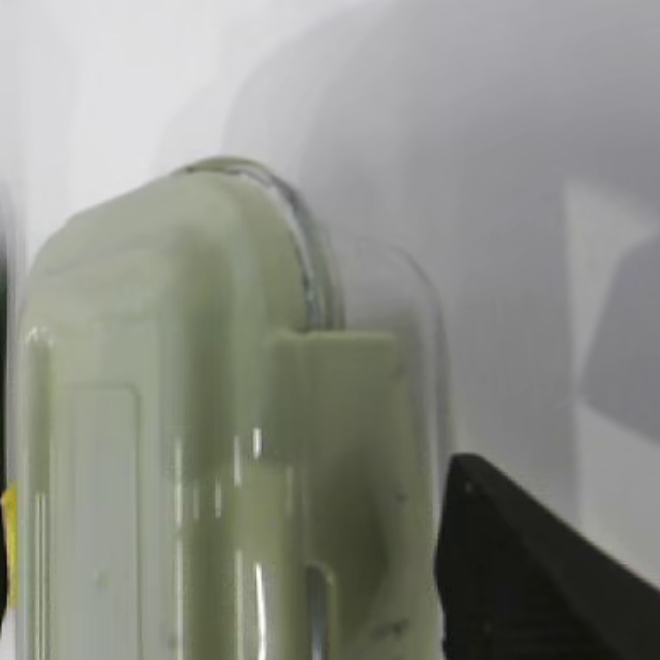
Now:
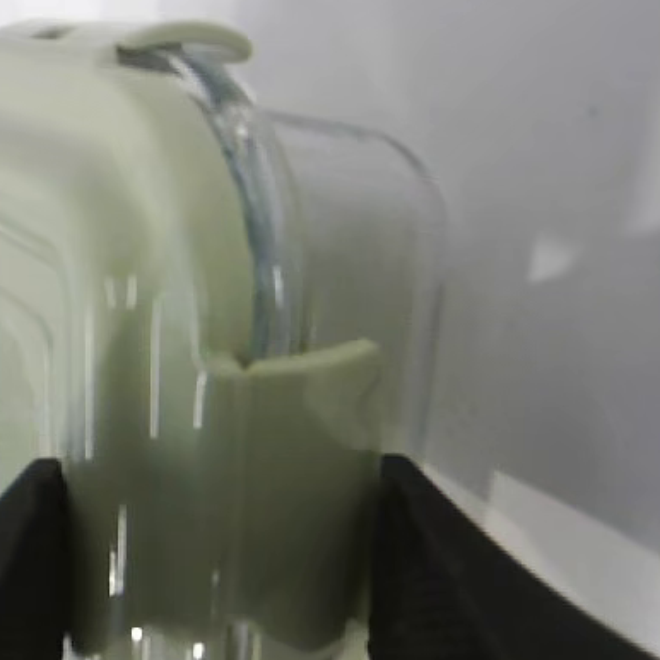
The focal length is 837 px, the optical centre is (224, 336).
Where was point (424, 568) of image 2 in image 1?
on the gripper
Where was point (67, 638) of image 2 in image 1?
moved
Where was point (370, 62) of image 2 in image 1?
[426, 194]
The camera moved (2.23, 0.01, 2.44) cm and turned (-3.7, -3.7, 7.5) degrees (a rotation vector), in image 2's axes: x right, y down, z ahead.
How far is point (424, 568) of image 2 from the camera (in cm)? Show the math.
Same point in image 1: it moves with the camera, so can't triangulate
Depth by eye ≈ 9.0 cm
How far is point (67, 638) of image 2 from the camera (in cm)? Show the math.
Same point in image 1: it moved, so can't triangulate
Depth by eye ≈ 10.9 cm
